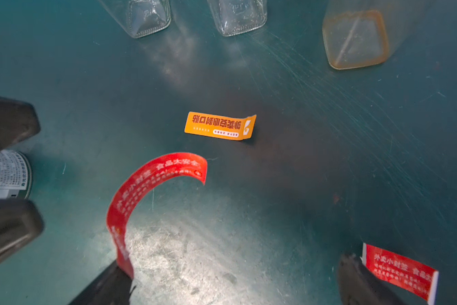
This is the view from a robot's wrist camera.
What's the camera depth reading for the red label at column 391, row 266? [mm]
175 mm.

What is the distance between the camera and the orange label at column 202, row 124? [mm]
234 mm.

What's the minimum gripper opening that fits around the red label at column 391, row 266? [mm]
21 mm.

